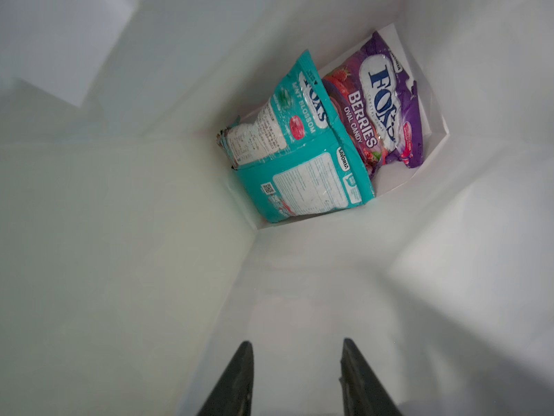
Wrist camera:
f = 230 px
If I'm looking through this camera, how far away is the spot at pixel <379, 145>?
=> 23.2 cm
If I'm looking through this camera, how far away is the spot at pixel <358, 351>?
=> 7.9 cm
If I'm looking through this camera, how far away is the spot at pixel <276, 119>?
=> 21.4 cm
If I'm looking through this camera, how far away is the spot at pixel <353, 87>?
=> 22.6 cm
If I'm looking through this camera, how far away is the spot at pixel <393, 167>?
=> 23.4 cm
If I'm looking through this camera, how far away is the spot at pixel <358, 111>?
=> 22.6 cm
